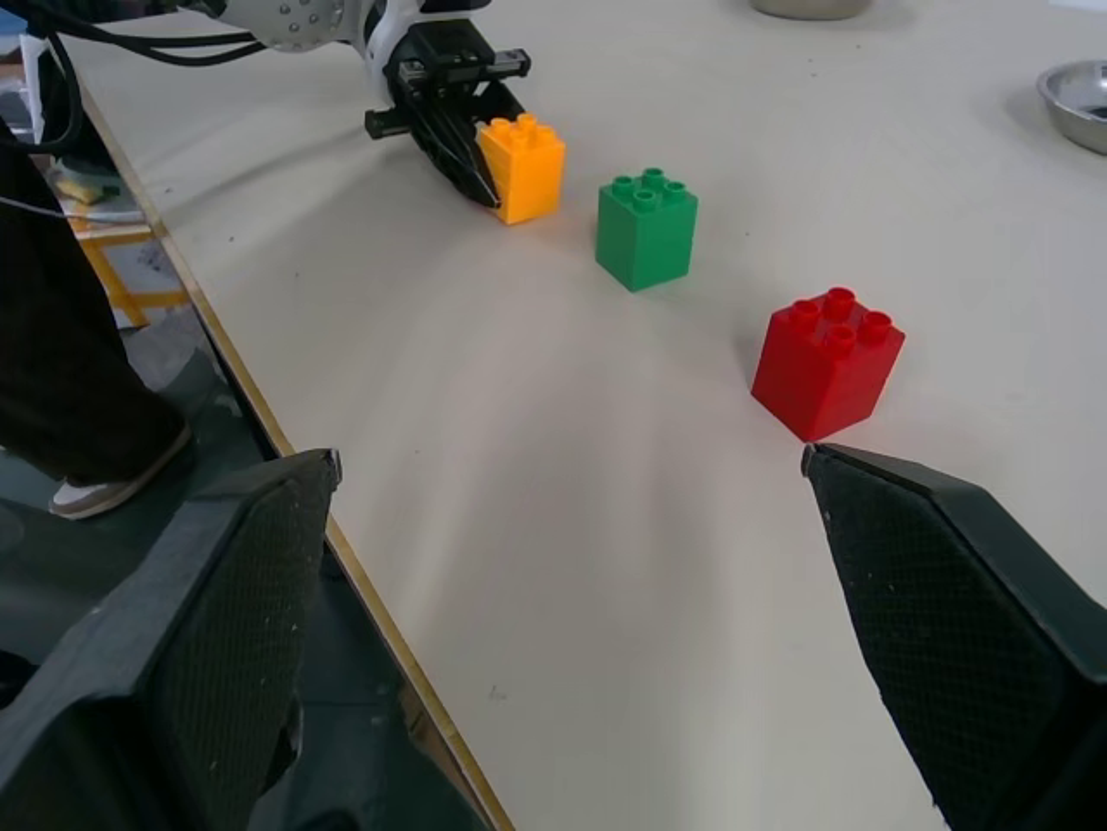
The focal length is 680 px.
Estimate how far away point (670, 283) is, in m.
0.315
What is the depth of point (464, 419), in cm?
25.4
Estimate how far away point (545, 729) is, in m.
0.174
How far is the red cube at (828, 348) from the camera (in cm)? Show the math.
True size ≈ 5.1 cm
Edge pixels: (790, 431), (854, 295)
Apparent size = √((854 − 790)² + (431 − 295)²) = 150 px
Depth = focal length × true size ÷ apparent size = 680 × 5.1 ÷ 150 = 23.1 cm
